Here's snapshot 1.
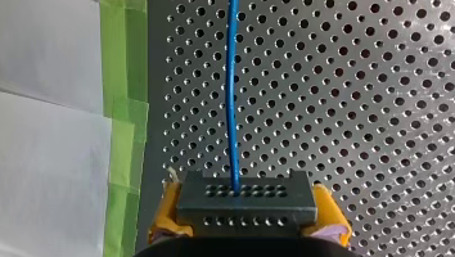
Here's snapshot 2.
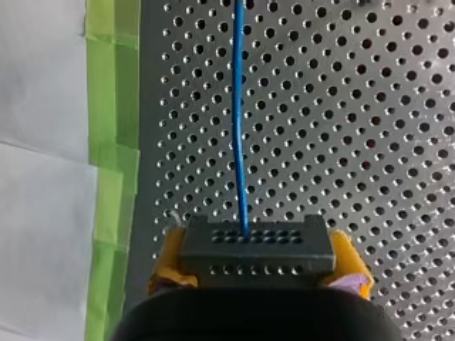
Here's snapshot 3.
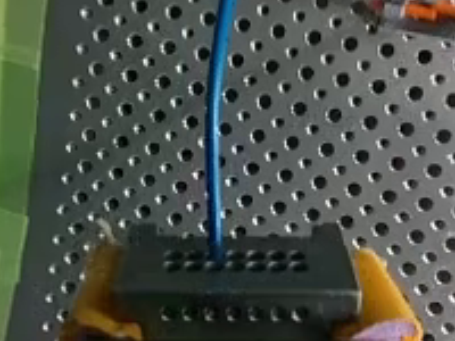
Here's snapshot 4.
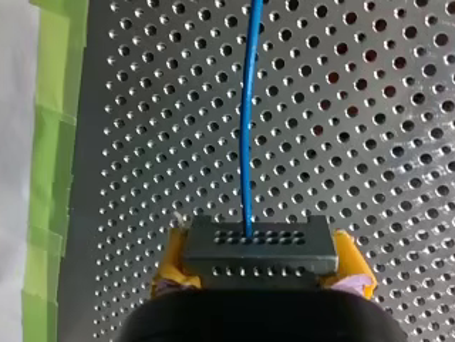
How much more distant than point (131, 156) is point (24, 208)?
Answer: 5.9 cm
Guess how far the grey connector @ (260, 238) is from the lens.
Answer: 11.8 cm
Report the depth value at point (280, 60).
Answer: 31.2 cm
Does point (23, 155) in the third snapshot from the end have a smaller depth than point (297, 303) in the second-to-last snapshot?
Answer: No
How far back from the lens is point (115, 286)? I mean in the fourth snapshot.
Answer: 44.1 cm
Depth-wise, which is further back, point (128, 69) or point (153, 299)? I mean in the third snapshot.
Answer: Point (128, 69)
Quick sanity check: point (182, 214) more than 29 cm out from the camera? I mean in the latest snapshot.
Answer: Yes
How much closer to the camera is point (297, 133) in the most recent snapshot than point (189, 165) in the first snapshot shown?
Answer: 11.2 cm
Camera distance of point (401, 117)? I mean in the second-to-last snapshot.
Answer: 37.9 cm
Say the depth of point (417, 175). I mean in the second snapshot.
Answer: 36.7 cm
